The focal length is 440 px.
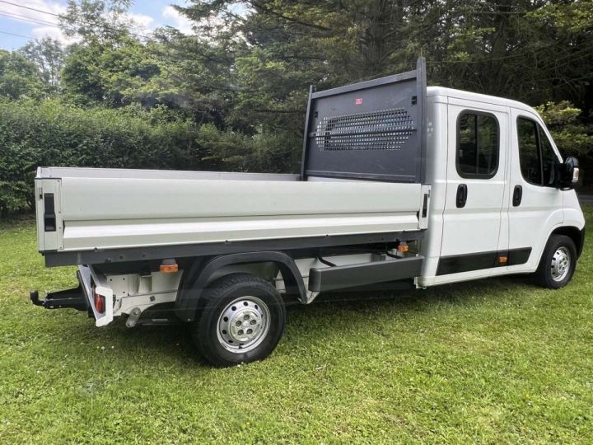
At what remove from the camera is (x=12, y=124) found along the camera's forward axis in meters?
9.00

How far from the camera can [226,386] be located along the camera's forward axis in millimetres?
2996

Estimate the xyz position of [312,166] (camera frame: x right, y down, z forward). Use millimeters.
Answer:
(196, -677, 5309)

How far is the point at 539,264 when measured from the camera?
16.9 ft

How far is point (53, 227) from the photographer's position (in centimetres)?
244

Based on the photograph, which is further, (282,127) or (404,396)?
(282,127)

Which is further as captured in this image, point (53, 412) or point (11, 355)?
point (11, 355)

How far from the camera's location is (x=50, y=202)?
2410 millimetres

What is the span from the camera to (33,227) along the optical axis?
30.1 ft

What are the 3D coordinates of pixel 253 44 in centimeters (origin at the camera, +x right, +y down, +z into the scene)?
(-115, -471, 1157)

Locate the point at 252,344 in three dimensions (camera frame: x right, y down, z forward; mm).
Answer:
(-338, 938, 3346)

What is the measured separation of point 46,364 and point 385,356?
2.57 meters

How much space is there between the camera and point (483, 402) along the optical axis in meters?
2.90

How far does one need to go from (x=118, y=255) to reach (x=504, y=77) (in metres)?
9.58

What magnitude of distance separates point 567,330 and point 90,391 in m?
4.10

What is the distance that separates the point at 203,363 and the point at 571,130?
341 inches

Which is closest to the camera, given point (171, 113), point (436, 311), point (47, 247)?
point (47, 247)

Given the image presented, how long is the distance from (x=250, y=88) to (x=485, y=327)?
332 inches

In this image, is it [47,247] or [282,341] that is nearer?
[47,247]

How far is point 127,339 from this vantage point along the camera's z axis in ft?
12.0

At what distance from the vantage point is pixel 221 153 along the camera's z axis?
11.8m

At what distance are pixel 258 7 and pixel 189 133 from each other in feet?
12.9

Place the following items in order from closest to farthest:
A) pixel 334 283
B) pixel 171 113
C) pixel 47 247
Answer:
pixel 47 247, pixel 334 283, pixel 171 113
